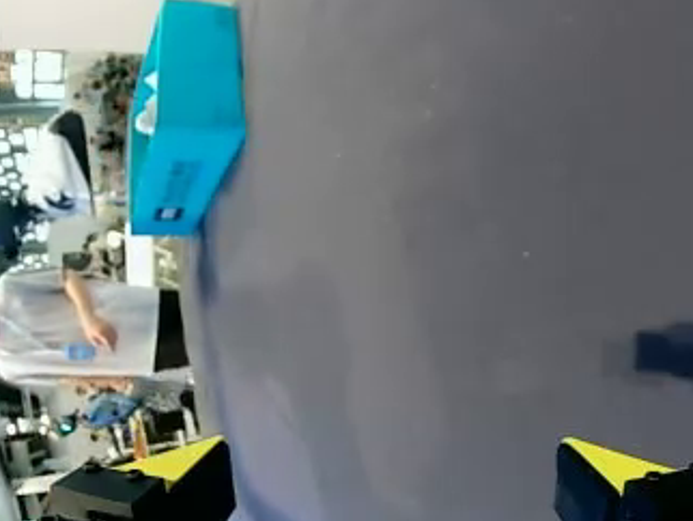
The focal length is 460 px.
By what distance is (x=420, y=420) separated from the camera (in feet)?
1.108

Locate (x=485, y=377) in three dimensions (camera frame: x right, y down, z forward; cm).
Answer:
(9.1, 7.8, 28.3)

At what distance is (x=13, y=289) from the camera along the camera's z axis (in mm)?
1359

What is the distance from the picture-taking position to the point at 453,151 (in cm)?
30.2

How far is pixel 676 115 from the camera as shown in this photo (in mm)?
169

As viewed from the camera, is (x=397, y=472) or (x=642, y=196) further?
(x=397, y=472)

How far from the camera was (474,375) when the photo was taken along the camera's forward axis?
0.954 feet

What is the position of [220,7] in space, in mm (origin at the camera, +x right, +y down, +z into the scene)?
(-238, -456, 707)

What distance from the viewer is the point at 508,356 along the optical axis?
10.46 inches

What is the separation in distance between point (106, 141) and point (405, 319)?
755.0cm

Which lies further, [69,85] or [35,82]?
[69,85]

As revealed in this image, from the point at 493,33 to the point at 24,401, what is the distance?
7.449m

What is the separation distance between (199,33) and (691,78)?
71.3cm

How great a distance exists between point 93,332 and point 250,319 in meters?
1.110

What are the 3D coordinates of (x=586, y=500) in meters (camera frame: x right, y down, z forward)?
(0.052, 0.053, 0.079)

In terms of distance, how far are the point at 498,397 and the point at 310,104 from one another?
1.167ft

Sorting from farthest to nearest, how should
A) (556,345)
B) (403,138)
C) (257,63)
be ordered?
(257,63), (403,138), (556,345)

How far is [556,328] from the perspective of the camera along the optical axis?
9.30 inches

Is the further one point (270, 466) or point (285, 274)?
point (270, 466)

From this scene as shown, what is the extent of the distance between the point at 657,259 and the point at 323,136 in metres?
0.342

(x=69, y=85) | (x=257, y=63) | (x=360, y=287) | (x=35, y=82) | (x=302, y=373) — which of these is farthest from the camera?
(x=69, y=85)

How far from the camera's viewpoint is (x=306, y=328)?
49.4 cm

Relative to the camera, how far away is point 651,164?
7.27 inches
